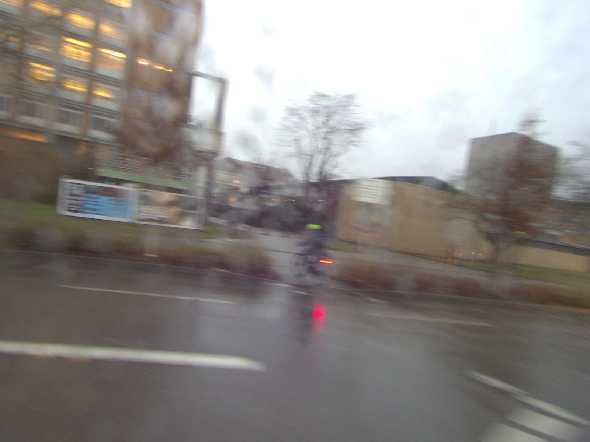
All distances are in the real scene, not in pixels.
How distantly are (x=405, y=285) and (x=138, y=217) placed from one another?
13.6 m

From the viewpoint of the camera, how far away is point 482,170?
74.4 feet

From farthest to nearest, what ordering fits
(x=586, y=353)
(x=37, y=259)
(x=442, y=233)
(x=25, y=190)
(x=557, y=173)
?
(x=442, y=233), (x=25, y=190), (x=557, y=173), (x=37, y=259), (x=586, y=353)

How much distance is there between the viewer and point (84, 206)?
58.6 ft

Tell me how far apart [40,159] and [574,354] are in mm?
34681

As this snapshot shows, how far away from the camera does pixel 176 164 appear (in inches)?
413

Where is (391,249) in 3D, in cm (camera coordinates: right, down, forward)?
(825, 239, 3132)

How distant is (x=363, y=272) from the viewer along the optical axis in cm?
1159

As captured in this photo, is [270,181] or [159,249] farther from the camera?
[270,181]

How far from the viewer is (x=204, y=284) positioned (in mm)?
10102

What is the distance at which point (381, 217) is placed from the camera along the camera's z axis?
1306 inches

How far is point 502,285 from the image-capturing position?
13270mm

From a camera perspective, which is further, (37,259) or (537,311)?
(537,311)

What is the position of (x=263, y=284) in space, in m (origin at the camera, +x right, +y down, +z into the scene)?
(-0.92, 1.78, 10.49)

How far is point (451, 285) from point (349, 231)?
2418cm

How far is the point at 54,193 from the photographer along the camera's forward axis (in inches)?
1021

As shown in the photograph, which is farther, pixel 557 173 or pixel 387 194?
pixel 557 173

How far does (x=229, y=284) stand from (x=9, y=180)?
27.8m

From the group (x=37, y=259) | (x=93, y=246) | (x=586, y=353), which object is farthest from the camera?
(x=93, y=246)

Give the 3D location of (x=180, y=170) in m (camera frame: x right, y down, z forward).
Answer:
(-3.38, -1.44, 10.68)

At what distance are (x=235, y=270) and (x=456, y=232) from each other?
29.8m

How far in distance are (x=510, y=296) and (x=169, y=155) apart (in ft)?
42.1

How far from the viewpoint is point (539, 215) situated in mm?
13081
